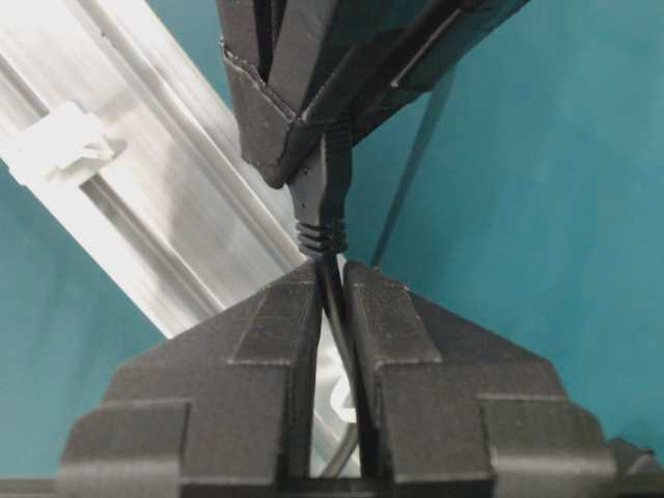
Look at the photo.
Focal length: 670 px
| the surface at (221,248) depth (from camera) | 21.8cm |
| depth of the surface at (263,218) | 21.9cm |
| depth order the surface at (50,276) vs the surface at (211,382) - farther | The surface at (50,276) |
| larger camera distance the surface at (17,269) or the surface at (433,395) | The surface at (17,269) |
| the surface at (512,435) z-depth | 7.1cm |
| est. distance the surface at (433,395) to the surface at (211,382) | 2.6cm |
